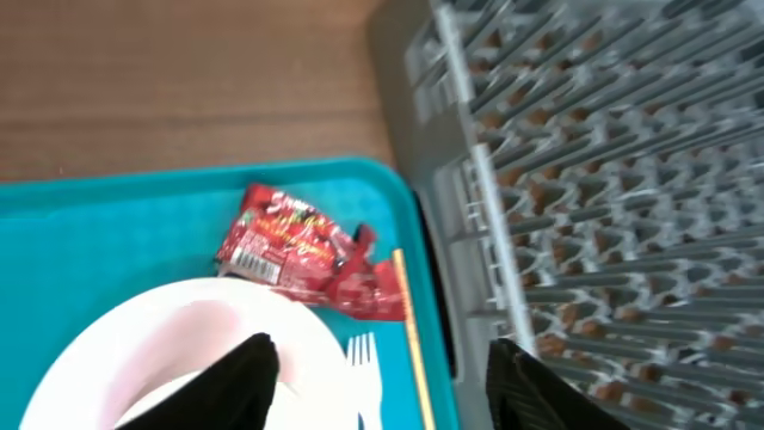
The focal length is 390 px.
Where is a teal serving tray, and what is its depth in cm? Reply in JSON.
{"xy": [119, 203], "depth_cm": 25.6}
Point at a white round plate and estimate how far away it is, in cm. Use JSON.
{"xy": [179, 346], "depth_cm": 24.8}
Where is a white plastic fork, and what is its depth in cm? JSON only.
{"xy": [364, 363], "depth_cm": 28.3}
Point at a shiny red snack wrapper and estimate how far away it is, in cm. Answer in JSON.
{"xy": [308, 255], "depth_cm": 27.3}
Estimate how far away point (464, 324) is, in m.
0.272
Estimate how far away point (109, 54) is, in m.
0.274
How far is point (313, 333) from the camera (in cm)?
25.5
